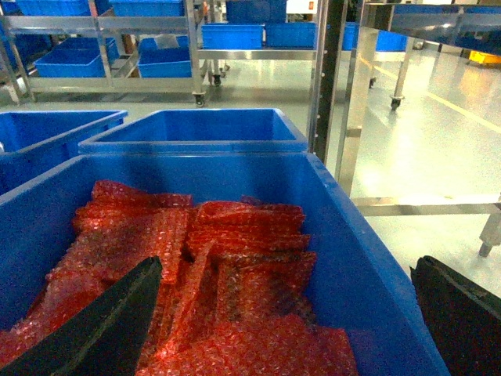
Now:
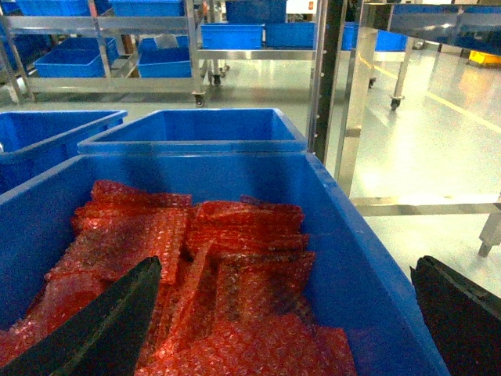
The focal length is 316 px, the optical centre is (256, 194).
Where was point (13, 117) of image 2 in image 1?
[14, 117]
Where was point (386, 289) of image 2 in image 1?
[388, 289]
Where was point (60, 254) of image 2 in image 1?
[61, 254]
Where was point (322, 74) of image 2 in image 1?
[323, 74]
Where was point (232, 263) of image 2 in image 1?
[233, 263]
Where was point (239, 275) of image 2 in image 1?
[240, 275]
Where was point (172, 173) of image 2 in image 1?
[173, 173]
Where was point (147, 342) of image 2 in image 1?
[148, 343]
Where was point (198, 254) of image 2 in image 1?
[199, 254]
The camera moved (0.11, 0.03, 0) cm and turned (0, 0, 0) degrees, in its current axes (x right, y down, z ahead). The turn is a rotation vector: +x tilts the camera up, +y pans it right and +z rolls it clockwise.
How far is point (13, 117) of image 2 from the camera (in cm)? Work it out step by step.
Match in image 1: (14, 117)
Lens distortion: small
With the camera's turn undone = (14, 117) rotated by (0, 0, 0) degrees = (14, 117)
Shift in x = 14 - 13 = 1 px, too small to triangulate
Estimated depth: about 87.1 cm
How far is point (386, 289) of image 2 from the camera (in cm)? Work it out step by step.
Match in image 1: (388, 289)
Lens distortion: small
With the camera's turn undone = (388, 289) rotated by (0, 0, 0) degrees = (388, 289)
Shift in x = 388 - 386 = 2 px, too small to triangulate
Estimated depth: about 18.5 cm
